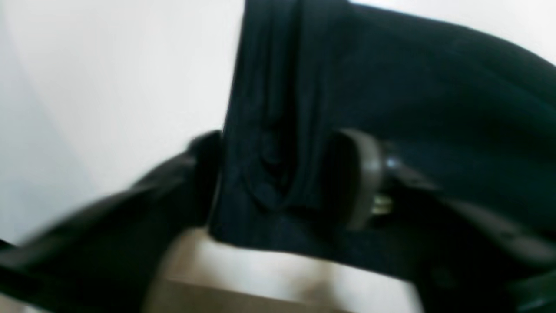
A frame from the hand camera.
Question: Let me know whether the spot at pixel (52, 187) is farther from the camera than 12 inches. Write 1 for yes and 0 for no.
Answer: 0

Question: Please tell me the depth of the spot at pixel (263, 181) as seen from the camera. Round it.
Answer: 5 inches

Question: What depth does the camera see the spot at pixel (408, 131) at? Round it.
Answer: 5 inches

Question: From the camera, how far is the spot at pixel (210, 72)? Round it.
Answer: 5 inches

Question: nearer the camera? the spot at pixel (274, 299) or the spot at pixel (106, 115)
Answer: The spot at pixel (106, 115)

